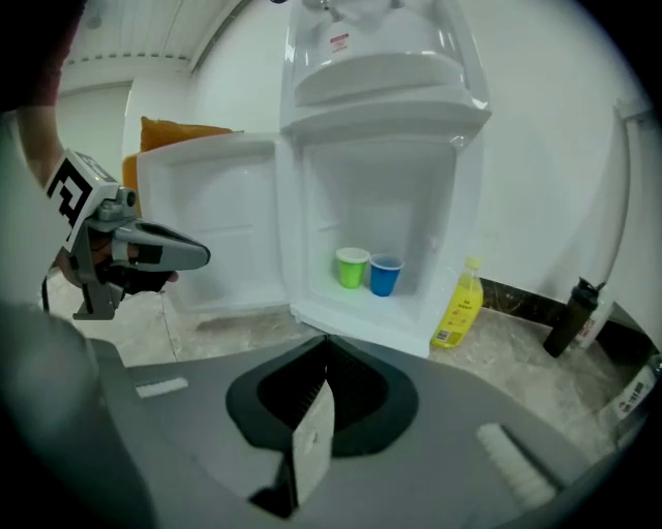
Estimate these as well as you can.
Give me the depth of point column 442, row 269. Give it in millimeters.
~201 millimeters
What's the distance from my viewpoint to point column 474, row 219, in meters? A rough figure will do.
~0.16 meters
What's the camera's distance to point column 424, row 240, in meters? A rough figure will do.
~0.33 meters
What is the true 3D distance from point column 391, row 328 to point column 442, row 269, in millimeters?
~152 millimeters
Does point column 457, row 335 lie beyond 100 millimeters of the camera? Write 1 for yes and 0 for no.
1
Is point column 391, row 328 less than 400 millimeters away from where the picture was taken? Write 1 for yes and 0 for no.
1
